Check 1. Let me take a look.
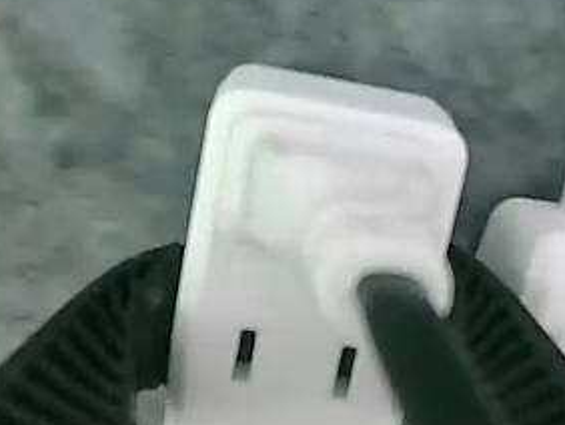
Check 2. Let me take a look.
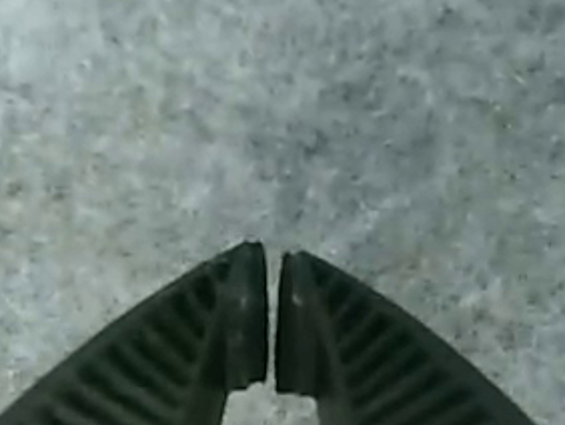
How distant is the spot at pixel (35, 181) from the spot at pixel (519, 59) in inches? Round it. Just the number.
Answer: 3
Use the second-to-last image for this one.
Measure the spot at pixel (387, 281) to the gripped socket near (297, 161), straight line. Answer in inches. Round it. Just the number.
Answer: 1
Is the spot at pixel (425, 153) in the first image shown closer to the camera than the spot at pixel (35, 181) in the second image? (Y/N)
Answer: Y
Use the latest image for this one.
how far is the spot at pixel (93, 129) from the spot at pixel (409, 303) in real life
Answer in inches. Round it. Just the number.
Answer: 2
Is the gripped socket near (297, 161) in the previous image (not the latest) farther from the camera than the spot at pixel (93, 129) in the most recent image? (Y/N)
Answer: N
